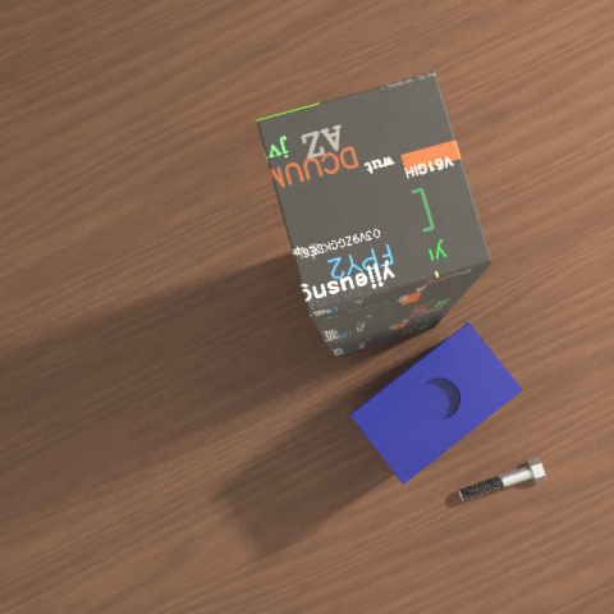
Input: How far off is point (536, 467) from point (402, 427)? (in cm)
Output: 10.8 cm
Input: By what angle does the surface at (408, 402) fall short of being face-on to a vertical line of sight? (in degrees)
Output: 0 degrees
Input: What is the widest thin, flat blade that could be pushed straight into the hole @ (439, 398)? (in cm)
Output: 2.1 cm
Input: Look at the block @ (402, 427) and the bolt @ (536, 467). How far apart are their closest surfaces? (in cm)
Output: 2.9 cm
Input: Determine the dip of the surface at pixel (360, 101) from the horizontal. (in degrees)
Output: 1 degree
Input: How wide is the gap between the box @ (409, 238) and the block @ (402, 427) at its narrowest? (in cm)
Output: 1.0 cm
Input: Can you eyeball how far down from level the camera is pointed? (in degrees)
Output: 82 degrees
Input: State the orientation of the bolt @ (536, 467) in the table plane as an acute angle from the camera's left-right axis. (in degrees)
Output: 18 degrees
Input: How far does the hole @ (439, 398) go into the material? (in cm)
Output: 0.6 cm
